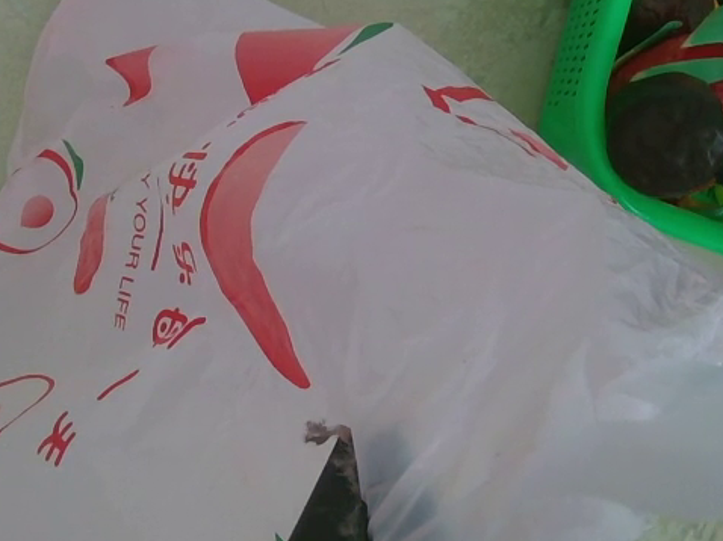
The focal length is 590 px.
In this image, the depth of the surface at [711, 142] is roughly 27.6 cm.
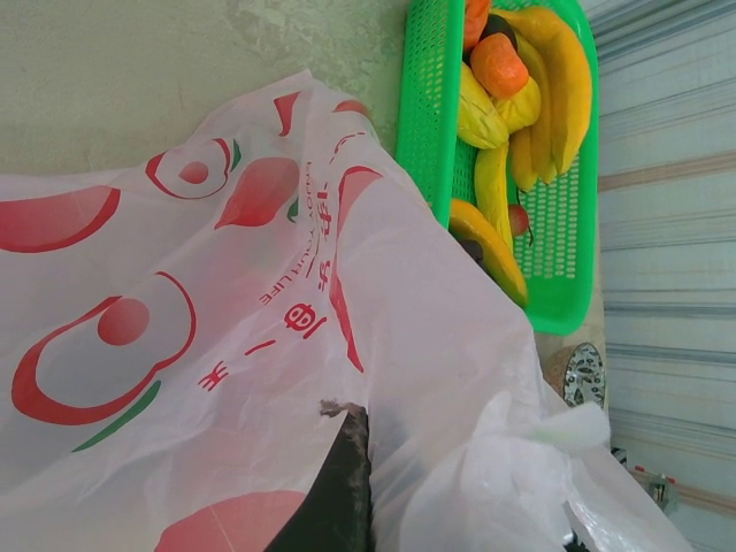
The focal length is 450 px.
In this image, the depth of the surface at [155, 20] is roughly 30.1 cm.
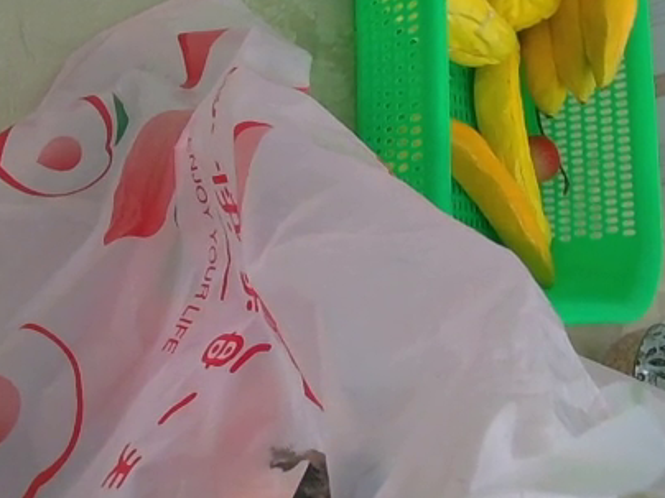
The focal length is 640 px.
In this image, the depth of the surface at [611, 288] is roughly 47.3 cm.
